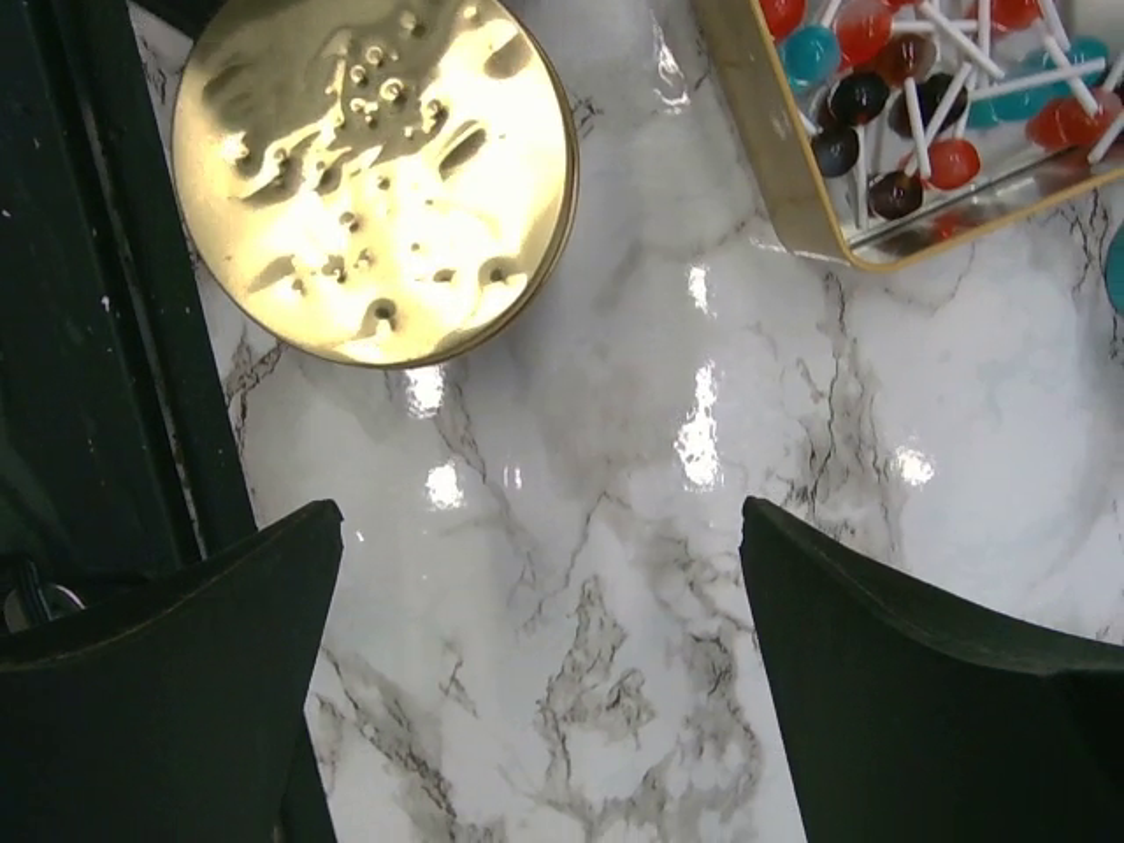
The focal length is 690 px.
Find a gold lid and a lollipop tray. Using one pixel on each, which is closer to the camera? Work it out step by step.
Gold lid: pixel (376, 150), depth ≈ 13.8 cm
Lollipop tray: pixel (903, 132), depth ≈ 19.3 cm
Comparison: 13.8 < 19.3
Answer: gold lid
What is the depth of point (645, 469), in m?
0.229
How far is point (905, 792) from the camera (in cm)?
7.7
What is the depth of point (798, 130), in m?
0.151
